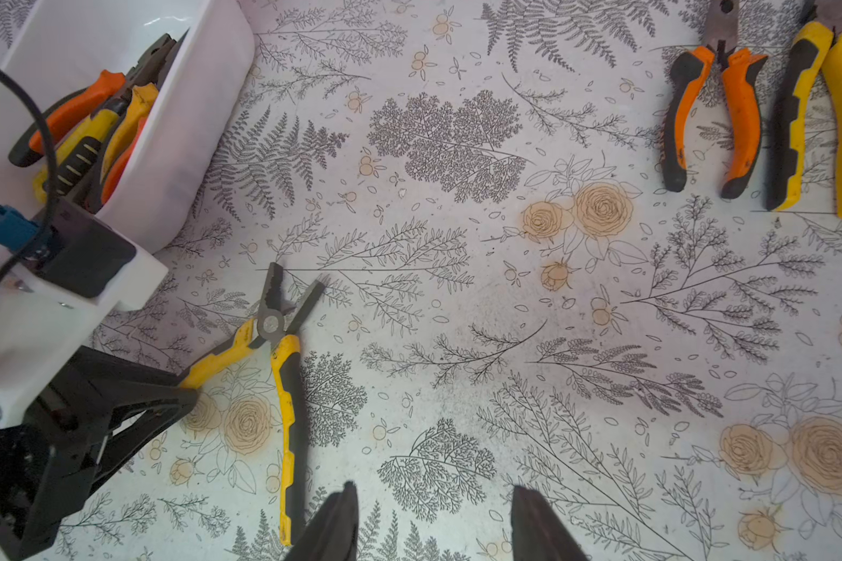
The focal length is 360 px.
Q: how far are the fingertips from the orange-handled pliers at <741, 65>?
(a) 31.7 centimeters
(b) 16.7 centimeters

a

